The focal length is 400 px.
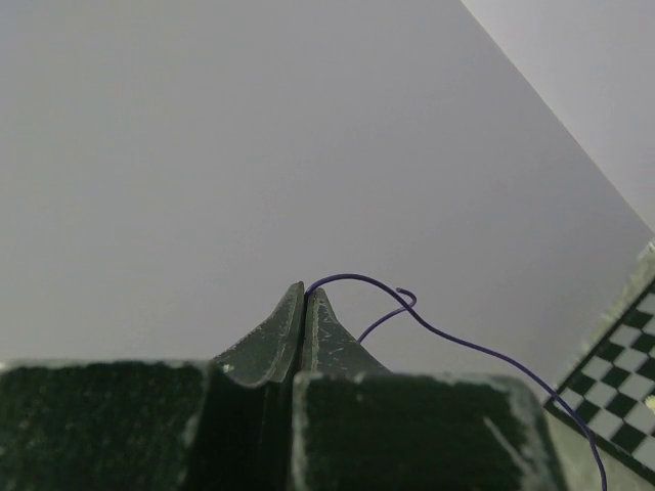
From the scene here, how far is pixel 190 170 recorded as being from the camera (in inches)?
21.24

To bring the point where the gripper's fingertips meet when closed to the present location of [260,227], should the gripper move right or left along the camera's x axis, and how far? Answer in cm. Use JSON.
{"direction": "left", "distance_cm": 8.7}

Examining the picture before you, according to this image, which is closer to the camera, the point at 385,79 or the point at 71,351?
the point at 71,351

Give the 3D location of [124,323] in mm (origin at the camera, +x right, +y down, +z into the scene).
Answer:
(-264, 99, 520)

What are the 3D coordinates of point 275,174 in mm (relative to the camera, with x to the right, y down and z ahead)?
(-72, -106, 576)

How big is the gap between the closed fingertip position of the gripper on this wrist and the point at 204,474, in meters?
0.114

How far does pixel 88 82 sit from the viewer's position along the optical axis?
1.643 feet

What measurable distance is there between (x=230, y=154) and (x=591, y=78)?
0.575 m

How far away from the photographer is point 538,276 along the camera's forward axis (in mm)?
711

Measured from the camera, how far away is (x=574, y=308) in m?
0.731

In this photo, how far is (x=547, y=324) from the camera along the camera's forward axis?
2.346ft

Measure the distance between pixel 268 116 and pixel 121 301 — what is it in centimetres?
32.1

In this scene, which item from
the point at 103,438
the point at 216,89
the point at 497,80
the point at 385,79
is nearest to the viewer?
the point at 103,438

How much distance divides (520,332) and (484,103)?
403mm

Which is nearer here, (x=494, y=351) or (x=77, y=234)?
(x=77, y=234)

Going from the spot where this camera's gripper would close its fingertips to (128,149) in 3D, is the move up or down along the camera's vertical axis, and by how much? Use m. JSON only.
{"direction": "up", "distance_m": 0.145}

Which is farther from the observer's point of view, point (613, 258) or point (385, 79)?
point (613, 258)

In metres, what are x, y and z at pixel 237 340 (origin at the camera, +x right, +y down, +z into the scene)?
(-0.125, 0.131, 0.568)

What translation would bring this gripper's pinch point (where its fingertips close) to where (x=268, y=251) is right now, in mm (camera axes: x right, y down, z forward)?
(-76, -13, 426)

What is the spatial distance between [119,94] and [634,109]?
2.478 feet

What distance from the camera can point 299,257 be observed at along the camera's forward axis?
0.590 m

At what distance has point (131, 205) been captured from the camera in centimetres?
51.8

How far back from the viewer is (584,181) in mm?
737

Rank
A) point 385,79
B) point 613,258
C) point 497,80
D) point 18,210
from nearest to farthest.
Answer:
point 18,210 → point 385,79 → point 497,80 → point 613,258

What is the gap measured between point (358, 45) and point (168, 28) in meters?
0.273

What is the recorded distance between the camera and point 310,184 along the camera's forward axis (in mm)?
591

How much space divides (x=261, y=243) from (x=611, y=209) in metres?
0.663
